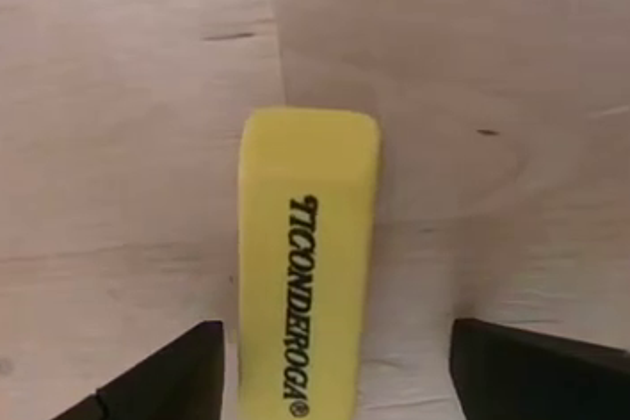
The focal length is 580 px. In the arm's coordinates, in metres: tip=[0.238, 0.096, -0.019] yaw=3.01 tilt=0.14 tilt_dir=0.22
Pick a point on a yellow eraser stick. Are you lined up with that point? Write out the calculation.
Yellow eraser stick: at (310, 294)
Spot straight below the gripper: (347, 346)
Error right in the image ≈ -0.006 m
Error up in the image ≈ 0.016 m
Image right, in the arm's axes = (cos(yaw), sin(yaw)) = (cos(3.01), sin(3.01)) = (-0.991, 0.131)
Image up, in the arm's axes = (-sin(yaw), cos(yaw)) = (-0.131, -0.991)
Move = error right * image right + error up * image up = -0.006 * (-0.991, 0.131) + 0.016 * (-0.131, -0.991) = (0.004, -0.017) m
New position = tip + move = (0.238, 0.096) + (0.004, -0.017) = (0.242, 0.079) m
Length of the move = sqrt(0.004^2 + (-0.017)^2) = 0.017 m
Lined up (within 0.02 m)? 0.017 < 0.02, so yes
